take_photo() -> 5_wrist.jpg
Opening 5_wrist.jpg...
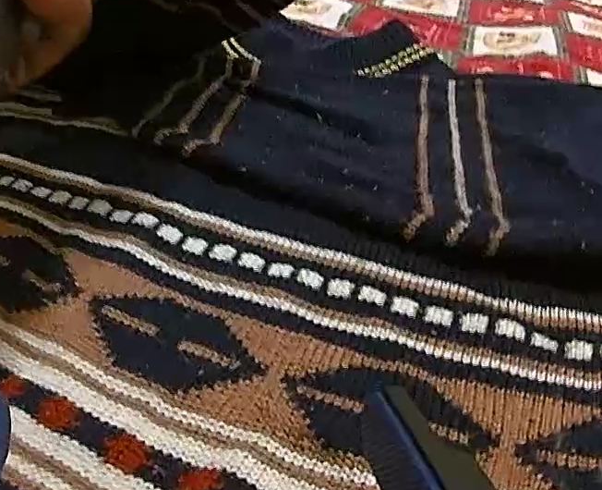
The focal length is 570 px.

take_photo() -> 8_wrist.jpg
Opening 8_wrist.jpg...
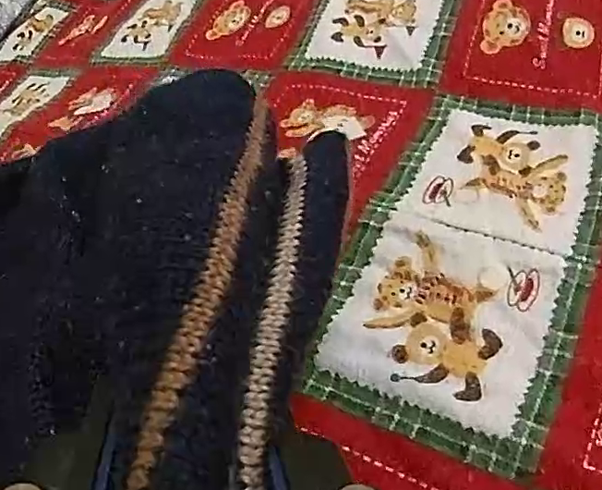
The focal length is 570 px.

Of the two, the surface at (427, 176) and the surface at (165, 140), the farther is the surface at (427, 176).
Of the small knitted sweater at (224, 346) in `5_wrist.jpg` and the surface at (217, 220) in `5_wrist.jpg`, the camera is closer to the small knitted sweater at (224, 346) in `5_wrist.jpg`.
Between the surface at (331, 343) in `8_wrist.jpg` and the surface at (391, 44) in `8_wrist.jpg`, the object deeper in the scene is the surface at (391, 44) in `8_wrist.jpg`.
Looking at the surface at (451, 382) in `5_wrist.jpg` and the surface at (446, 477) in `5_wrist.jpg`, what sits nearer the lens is the surface at (446, 477) in `5_wrist.jpg`.
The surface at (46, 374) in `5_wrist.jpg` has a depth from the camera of 17 centimetres.
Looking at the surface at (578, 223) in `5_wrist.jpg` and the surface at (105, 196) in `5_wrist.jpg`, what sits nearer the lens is the surface at (578, 223) in `5_wrist.jpg`.
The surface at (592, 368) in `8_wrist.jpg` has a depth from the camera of 16 centimetres.
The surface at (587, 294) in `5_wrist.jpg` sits 20 centimetres from the camera.
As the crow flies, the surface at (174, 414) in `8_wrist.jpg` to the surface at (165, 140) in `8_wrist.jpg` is 6 centimetres.
